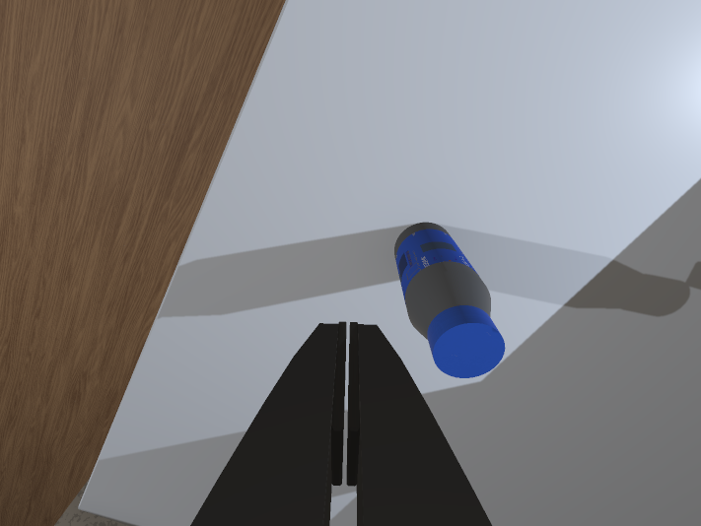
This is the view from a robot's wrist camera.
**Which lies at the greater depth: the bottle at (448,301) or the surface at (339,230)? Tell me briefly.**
My answer is the surface at (339,230).

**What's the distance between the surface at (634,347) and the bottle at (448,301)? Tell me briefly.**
It's about 9.2 inches.

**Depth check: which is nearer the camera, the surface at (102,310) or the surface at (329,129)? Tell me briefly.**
That would be the surface at (329,129).

